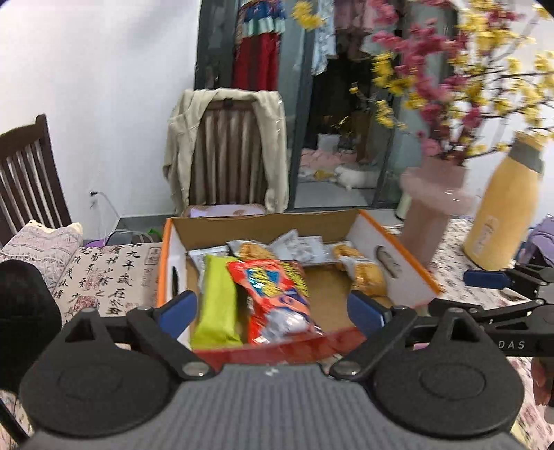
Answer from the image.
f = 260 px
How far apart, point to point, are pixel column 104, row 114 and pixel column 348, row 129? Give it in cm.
327.0 cm
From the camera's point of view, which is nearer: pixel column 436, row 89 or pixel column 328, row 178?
pixel column 436, row 89
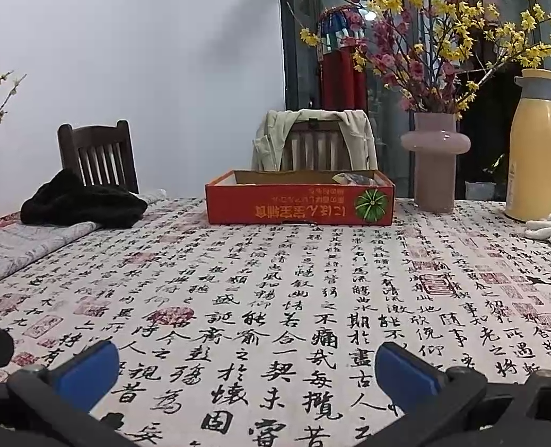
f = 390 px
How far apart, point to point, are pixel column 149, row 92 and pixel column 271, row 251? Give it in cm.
147.2 cm
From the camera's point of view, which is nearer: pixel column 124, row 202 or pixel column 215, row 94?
pixel column 124, row 202
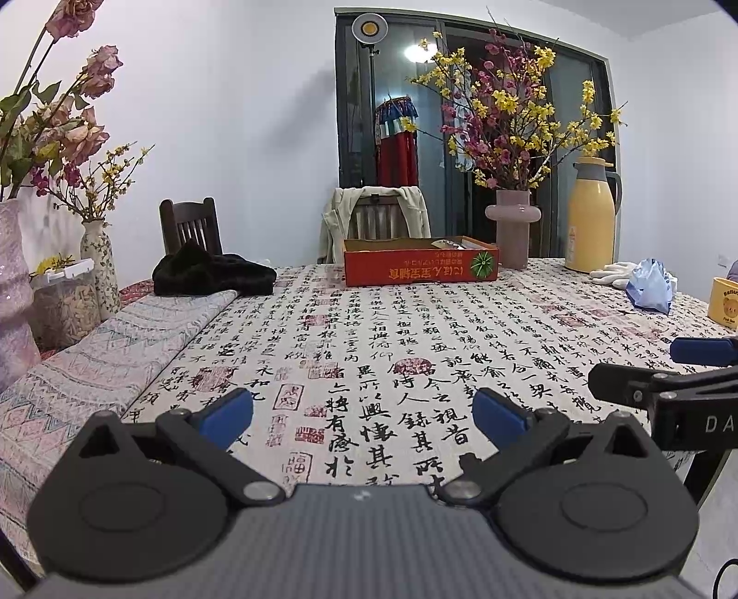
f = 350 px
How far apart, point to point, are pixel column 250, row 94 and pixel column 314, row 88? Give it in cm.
42.0 cm
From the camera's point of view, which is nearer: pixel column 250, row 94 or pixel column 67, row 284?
pixel column 67, row 284
